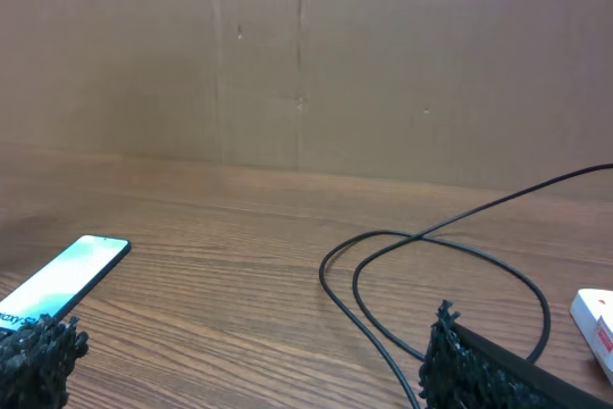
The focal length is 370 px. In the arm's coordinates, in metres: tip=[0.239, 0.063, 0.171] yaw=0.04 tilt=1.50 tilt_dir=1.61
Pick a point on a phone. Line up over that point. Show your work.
Phone: pixel (48, 294)
Going straight down, the gripper lands: below the picture
Gap right in the picture ≈ -0.220 m
Gap up in the picture ≈ 0.221 m
Picture right, in the arm's axes = (cos(yaw), sin(yaw)) = (cos(0.04), sin(0.04)) = (0.999, 0.040)
Picture up, in the arm's axes = (-sin(yaw), cos(yaw)) = (-0.040, 0.999)
Move = gap right · picture right + gap up · picture up = -0.220 · (0.999, 0.040) + 0.221 · (-0.040, 0.999) = (-0.229, 0.212) m
New position = tip + move = (0.239, 0.063) + (-0.229, 0.212) = (0.010, 0.275) m
Distance to move = √((-0.229)² + 0.212²) = 0.312 m
Lined up already (within 0.02 m)? 0.312 ≥ 0.02, so no
